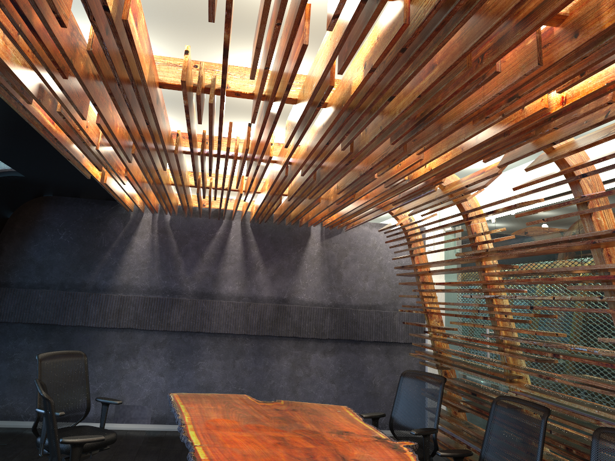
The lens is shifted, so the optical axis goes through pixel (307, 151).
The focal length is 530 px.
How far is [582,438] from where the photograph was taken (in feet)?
12.8

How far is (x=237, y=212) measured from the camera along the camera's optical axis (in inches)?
319

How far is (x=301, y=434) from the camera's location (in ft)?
13.6

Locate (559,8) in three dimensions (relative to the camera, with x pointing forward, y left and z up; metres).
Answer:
(1.90, -0.91, 0.52)

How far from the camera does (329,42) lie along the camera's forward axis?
2481 mm

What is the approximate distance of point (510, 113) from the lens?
2941 millimetres

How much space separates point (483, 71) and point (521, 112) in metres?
0.76

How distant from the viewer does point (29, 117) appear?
364 cm

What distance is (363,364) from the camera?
309 inches

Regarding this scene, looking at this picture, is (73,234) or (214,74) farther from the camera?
(73,234)

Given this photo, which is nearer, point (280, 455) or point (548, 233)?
point (280, 455)

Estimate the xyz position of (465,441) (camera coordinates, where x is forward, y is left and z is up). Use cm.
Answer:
(580, -174, -319)

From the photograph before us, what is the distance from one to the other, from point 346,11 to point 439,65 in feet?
2.10

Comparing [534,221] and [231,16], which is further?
[534,221]

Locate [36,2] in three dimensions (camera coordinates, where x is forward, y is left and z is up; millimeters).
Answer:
(2088, 1075, 593)

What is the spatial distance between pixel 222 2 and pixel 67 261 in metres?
5.73

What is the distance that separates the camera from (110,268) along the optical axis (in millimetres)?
7568

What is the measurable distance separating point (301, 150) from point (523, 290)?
221cm

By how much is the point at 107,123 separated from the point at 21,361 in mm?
5239

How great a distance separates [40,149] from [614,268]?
4727mm

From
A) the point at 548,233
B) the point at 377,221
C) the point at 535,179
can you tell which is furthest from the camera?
the point at 377,221

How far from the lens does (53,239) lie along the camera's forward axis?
7534 millimetres

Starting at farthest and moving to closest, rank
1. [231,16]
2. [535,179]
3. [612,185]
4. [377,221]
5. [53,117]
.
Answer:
[377,221], [612,185], [535,179], [53,117], [231,16]
